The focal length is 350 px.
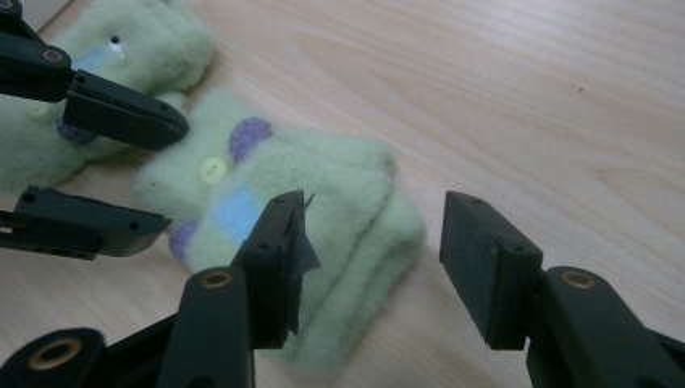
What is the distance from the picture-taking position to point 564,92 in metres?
0.138

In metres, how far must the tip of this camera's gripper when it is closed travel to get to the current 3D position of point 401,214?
0.011

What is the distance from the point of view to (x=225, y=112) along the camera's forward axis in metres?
0.148

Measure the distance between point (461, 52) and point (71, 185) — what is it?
191 millimetres

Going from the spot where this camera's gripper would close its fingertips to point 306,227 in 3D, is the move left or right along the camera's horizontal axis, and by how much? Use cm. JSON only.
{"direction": "left", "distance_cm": 2.1}

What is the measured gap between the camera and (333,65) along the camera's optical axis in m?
0.163

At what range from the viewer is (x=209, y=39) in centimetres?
16.1

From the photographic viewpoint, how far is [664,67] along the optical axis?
5.28 inches

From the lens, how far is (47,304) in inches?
5.87

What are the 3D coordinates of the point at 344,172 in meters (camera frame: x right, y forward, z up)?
(0.001, 0.120, 0.007)

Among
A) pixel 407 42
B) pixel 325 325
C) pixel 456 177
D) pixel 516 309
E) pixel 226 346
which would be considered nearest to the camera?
pixel 226 346

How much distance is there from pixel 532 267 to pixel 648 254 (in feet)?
0.256

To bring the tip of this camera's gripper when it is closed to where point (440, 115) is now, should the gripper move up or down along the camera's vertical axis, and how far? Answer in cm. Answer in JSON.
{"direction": "up", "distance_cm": 3.9}

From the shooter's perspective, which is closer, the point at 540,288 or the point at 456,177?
the point at 540,288

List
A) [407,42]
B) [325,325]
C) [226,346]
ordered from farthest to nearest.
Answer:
1. [407,42]
2. [325,325]
3. [226,346]

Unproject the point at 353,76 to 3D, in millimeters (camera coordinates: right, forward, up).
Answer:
(5, 159, 53)

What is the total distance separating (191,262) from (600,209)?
0.145 meters

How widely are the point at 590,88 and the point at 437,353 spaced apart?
0.117 meters

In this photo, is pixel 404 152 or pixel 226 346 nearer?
pixel 226 346

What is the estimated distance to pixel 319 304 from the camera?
10.8 centimetres

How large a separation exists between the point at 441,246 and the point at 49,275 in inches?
6.60

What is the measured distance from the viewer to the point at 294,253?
3.17 inches

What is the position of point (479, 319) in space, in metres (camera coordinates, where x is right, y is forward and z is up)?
(0.031, 0.078, -0.028)

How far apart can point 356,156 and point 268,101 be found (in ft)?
0.180

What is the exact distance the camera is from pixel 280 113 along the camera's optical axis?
0.523 ft

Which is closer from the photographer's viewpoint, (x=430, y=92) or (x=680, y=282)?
(x=680, y=282)

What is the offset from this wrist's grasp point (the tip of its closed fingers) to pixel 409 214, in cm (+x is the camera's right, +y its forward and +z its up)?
(1.3, 0.3, 0.0)
